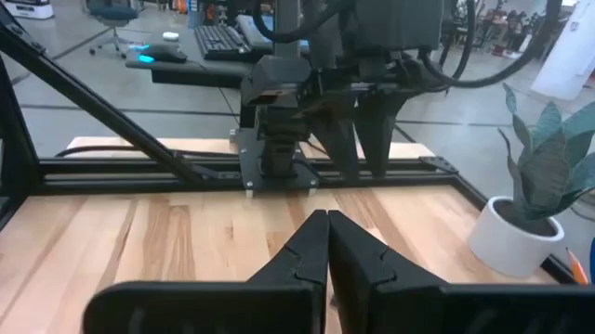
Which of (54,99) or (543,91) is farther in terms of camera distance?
(543,91)

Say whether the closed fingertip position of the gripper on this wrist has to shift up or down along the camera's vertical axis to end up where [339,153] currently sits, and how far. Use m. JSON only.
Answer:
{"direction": "up", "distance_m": 0.031}

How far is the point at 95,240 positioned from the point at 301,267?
0.40 meters

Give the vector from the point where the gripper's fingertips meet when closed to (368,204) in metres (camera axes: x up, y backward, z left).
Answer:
(-0.043, -0.408, -0.109)

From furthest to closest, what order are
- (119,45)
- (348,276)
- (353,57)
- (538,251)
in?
(119,45)
(538,251)
(353,57)
(348,276)

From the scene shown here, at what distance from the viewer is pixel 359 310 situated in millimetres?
69

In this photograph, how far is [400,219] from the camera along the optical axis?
1.624 ft

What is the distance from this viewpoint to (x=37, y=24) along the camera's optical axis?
4.31m

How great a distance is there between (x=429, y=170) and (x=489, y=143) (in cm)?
304.9

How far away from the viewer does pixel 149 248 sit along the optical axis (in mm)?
374

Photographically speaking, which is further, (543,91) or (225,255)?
(543,91)

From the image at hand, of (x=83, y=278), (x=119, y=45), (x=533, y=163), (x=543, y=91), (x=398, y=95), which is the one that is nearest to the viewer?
(x=398, y=95)

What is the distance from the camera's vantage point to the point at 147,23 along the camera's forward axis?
4.00 metres

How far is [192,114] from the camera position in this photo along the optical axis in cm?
271.3

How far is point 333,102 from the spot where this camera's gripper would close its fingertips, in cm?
13.5

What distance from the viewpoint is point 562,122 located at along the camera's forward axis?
35.7 centimetres

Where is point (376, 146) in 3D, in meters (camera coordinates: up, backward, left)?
(0.020, -0.266, -0.069)

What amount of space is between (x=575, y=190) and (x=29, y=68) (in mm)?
647

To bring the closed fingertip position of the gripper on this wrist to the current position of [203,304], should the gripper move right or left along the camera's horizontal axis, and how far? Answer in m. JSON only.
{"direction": "left", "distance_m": 0.022}

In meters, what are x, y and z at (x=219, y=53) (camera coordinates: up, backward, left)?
(0.348, -0.906, 0.237)

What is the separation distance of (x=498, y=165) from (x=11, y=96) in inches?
125.96

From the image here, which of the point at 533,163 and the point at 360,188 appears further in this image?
the point at 360,188

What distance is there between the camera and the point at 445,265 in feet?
1.38

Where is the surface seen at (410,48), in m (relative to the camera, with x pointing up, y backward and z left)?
(0.082, -0.205, -0.076)

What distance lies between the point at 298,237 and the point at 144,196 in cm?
43.9

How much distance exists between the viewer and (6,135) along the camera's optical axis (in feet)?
1.22

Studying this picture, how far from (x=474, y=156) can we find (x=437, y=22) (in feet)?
10.01
